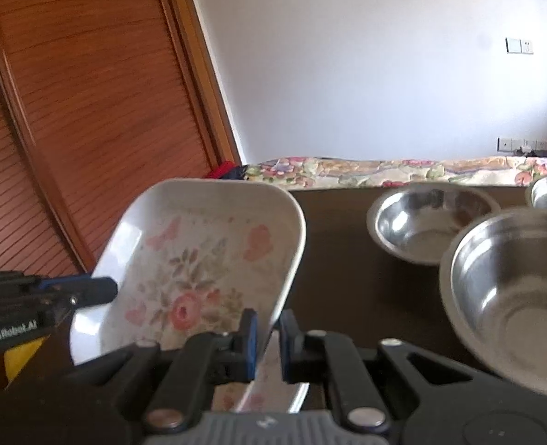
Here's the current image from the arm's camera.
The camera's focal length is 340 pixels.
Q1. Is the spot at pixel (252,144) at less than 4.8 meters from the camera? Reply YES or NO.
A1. YES.

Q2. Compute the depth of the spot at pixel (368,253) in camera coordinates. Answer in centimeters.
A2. It's about 31.4 centimeters away.

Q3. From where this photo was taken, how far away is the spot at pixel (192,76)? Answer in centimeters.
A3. 116.9 centimeters or so.

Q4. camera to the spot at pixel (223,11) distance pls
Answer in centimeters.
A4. 187.2 centimeters, roughly.

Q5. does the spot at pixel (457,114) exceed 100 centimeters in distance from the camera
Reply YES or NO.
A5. YES.

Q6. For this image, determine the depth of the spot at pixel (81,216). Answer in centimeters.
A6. Close to 81.0 centimeters.

